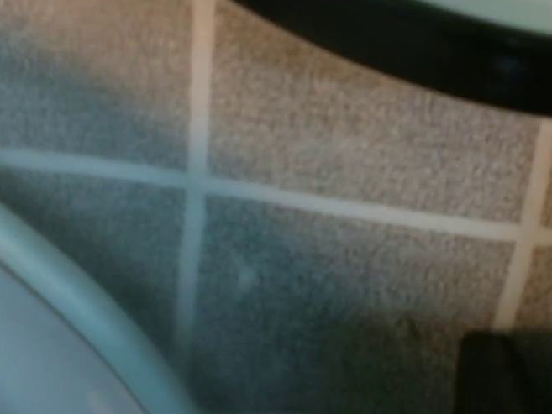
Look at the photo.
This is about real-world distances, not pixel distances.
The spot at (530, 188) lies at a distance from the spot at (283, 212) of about 3.6cm.
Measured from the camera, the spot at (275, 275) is 11.5cm away.
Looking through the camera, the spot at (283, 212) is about 11.1cm away.
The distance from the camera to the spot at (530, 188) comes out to 10.5cm.
